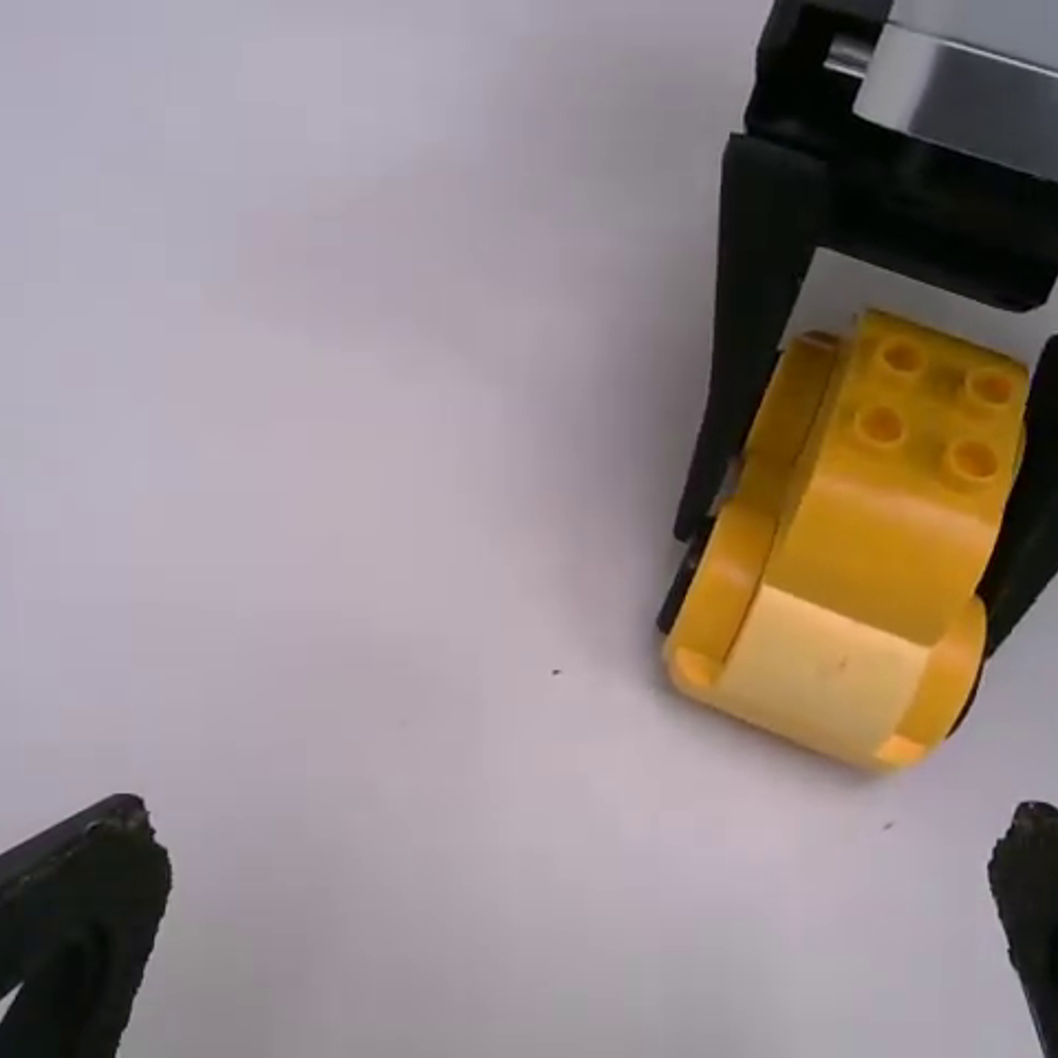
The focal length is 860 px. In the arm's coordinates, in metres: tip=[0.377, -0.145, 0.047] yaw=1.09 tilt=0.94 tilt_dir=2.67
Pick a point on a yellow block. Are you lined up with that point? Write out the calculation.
Yellow block: at (829, 627)
Spot straight below the gripper: (580, 910)
Gap right in the image ≈ 0.046 m
Gap up in the image ≈ 0.044 m
Image right, in the arm's axes = (cos(yaw), sin(yaw)) = (cos(1.09), sin(1.09)) = (0.462, 0.887)
Image up, in the arm's axes = (-sin(yaw), cos(yaw)) = (-0.887, 0.462)
Move = gap right * image right + gap up * image up = 0.046 * (0.462, 0.887) + 0.044 * (-0.887, 0.462) = (-0.018, 0.061) m
Target = tip + move = (0.377, -0.145) + (-0.018, 0.061) = (0.359, -0.084) m
Length of the move = sqrt((-0.018)^2 + 0.061^2) = 0.064 m
Lined up (within 0.02 m)? 0.064 >= 0.02, so no
